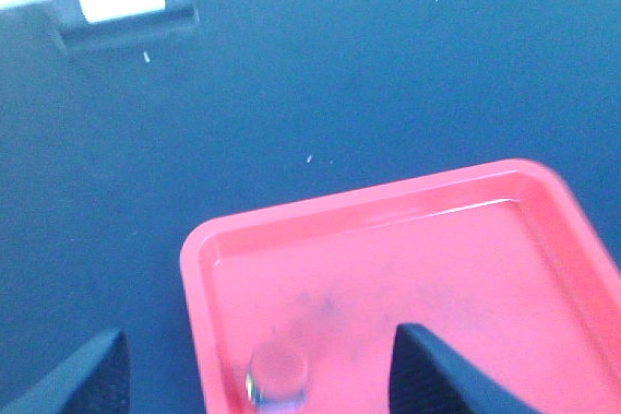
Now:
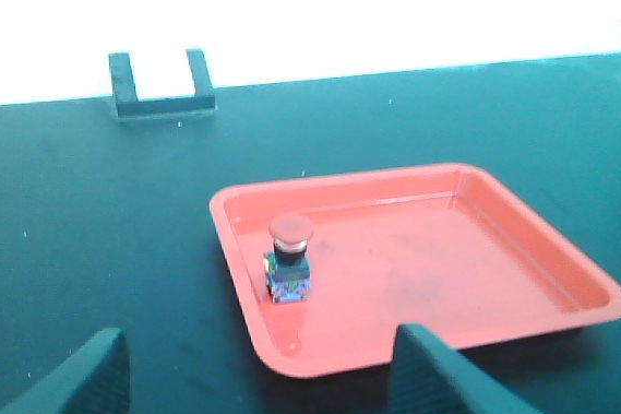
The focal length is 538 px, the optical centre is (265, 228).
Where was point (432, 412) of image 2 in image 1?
on the gripper
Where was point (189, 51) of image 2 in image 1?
out of view
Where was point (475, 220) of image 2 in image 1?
[531, 249]
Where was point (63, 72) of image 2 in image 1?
out of view
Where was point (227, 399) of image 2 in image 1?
out of view
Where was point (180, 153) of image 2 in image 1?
[148, 120]
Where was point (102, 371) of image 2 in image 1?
on the gripper
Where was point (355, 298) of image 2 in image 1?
[362, 407]
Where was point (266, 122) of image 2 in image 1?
[265, 50]
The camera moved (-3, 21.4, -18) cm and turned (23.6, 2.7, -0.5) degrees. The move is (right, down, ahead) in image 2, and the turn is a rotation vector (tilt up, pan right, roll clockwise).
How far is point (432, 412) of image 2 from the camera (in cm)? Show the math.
Same point in image 1: it moves with the camera, so can't triangulate
Depth by eye ≈ 9.8 cm
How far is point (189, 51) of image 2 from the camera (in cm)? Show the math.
Same point in image 1: out of view, so can't triangulate
Depth by eye ≈ 84.1 cm
